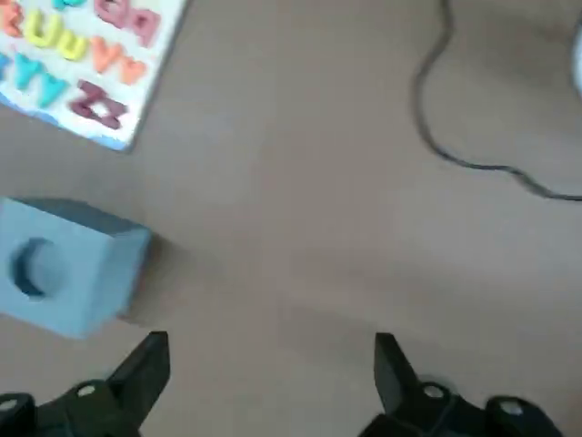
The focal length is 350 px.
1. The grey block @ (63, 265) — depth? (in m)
I'd estimate 0.285 m.
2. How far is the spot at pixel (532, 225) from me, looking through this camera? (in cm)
Estimated at 35.1 cm.
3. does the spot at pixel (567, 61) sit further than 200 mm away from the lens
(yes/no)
Yes.
